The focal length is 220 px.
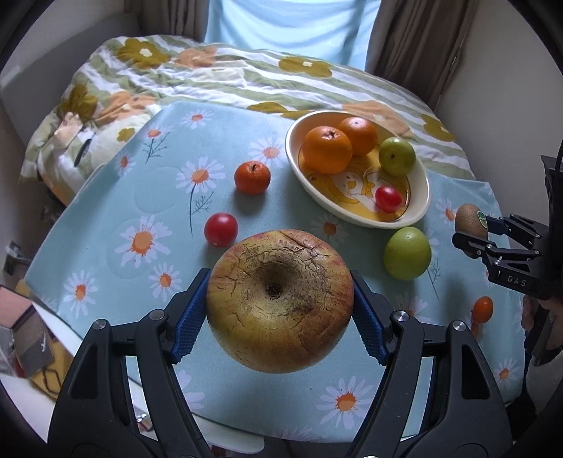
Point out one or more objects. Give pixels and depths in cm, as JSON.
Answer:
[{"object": "daisy cloth", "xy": [148, 197], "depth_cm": 22.2}, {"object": "big cracked yellow-red apple", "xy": [280, 299], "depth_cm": 8.1}]

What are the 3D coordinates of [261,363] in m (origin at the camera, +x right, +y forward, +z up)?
(-0.008, 0.071, -0.058)

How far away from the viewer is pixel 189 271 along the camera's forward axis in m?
0.19

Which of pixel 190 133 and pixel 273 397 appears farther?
pixel 190 133

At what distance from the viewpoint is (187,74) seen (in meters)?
0.78

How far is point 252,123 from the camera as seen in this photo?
0.31 metres

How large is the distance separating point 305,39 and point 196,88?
2.992ft

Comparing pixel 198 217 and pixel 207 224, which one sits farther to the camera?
pixel 198 217

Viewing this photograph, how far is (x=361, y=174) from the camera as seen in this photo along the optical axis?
0.27m

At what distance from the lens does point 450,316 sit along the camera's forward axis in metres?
0.18

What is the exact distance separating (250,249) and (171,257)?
13.7 centimetres

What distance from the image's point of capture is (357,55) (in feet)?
3.71

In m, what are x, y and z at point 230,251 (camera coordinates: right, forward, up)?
(-0.023, 0.097, -0.017)

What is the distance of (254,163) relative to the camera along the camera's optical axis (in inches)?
8.93

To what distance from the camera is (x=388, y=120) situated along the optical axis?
27.74 inches

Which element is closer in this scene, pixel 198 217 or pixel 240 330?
pixel 240 330

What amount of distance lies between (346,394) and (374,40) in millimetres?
1564

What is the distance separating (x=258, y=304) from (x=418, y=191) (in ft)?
0.87
